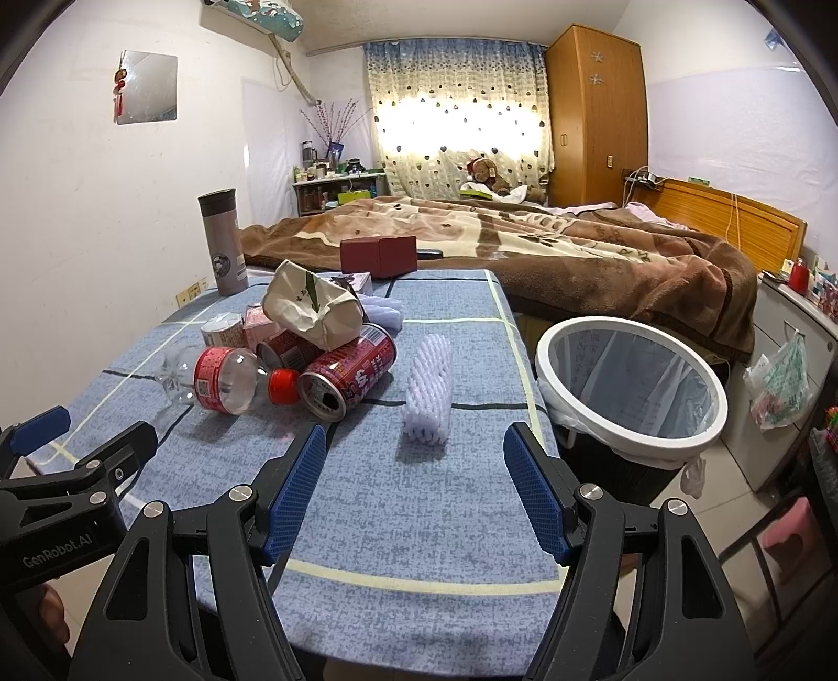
With the gripper at the image centre, which of its sides is less likely to bump the white bin at (621,381), right or left? left
To bring the red peeled lid to the middle of the view, should the viewport pan left or right? left
